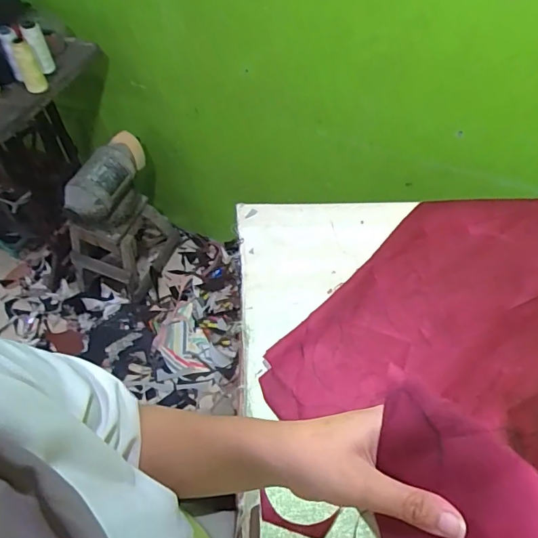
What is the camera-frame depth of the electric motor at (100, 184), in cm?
124.6
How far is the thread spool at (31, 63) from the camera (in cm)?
99.6
